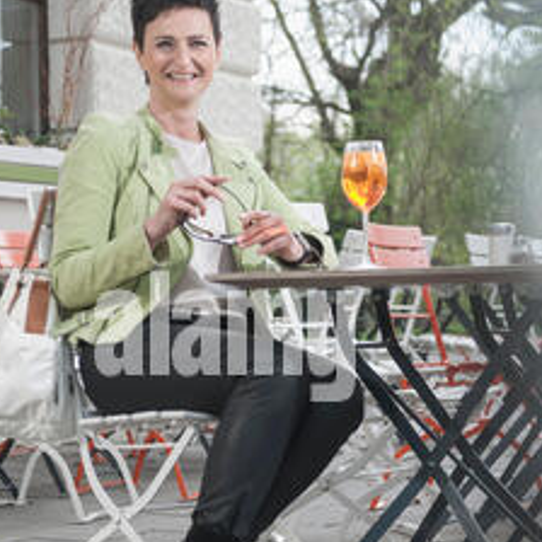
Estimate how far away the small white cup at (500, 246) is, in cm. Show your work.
Opposite edges: (502, 222), (502, 266)
Real size ≈ 8.5 cm
Size in pixels = 266 - 222 = 44 px
Focal length ≈ 1580 px
Depth = focal length * real size / size in pixels = 1580 * 8.5 / 44 = 305.2 cm
